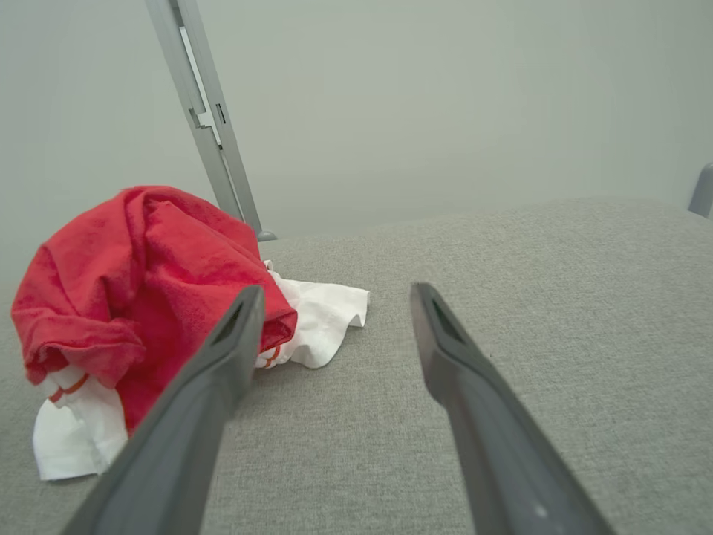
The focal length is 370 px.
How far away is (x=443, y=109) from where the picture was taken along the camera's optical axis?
0.667 metres

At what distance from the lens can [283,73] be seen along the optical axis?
615 millimetres

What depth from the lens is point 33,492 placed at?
187 millimetres

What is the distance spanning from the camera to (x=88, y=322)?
15.9 centimetres

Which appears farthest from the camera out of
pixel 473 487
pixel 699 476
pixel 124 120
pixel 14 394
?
pixel 124 120

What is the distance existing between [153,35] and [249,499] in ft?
2.293

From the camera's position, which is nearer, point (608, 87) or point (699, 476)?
point (699, 476)

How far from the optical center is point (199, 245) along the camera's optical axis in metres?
0.200

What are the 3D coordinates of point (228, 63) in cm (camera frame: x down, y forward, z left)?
(-34.9, 60.2, 21.8)

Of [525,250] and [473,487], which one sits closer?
[473,487]

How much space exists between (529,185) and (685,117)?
0.296 metres

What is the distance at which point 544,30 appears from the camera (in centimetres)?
61.6

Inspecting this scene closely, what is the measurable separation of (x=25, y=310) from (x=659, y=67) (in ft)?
3.035

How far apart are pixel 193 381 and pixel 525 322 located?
23.9cm

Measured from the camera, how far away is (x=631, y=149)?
0.730m

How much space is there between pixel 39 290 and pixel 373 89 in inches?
23.74

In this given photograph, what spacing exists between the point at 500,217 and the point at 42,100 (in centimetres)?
79.2

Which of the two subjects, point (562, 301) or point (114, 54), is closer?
point (562, 301)

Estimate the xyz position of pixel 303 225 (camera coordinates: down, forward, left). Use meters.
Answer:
(-0.088, 0.766, 0.112)

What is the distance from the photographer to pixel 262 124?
657 millimetres

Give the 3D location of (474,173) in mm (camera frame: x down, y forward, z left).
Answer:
(-183, 734, -230)

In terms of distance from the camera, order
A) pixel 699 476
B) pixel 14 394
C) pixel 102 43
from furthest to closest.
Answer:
pixel 102 43 > pixel 14 394 > pixel 699 476

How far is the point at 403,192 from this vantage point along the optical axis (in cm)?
74.3
